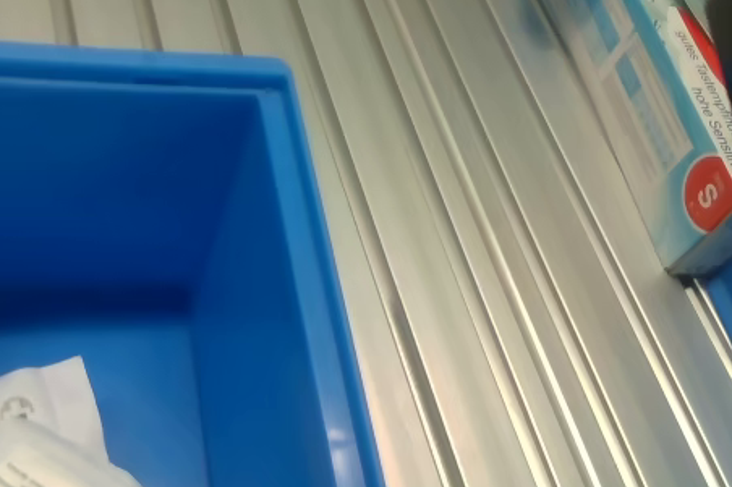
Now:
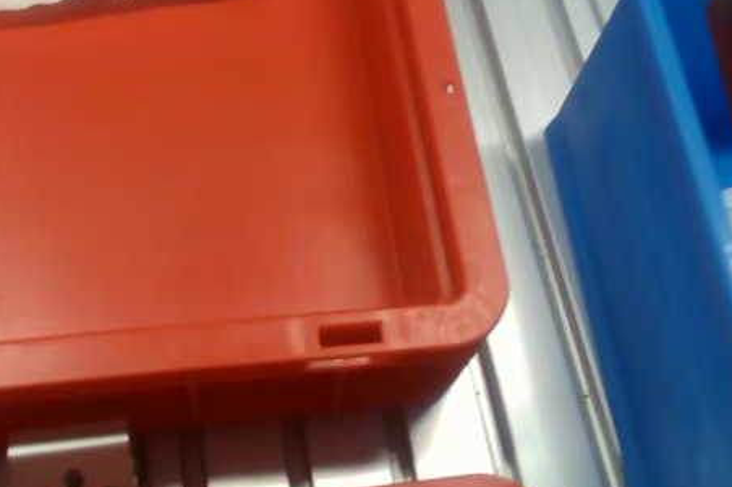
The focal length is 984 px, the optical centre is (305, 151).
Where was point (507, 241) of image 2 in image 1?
out of view
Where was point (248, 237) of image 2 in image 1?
out of view
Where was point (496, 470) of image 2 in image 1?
out of view
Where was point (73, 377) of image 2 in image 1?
out of view
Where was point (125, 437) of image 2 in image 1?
out of view
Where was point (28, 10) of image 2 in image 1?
out of view
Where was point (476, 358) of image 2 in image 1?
out of view
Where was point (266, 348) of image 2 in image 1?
out of view
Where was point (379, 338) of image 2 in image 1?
out of view
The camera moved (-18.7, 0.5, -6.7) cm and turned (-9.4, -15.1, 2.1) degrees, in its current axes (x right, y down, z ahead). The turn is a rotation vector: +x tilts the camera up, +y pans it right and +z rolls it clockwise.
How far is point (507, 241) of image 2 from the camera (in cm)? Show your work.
In image 1: out of view, so can't triangulate
Estimated depth ≈ 43.0 cm
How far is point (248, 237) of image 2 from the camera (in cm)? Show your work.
In image 1: out of view, so can't triangulate
Estimated depth ≈ 42.0 cm
